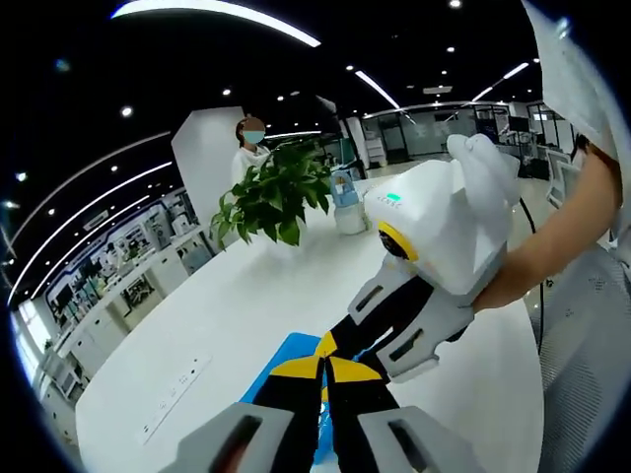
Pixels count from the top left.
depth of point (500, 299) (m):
0.102
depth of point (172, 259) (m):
2.081
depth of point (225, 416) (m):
0.046
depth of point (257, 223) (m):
0.533
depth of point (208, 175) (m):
2.505
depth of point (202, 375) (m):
0.319
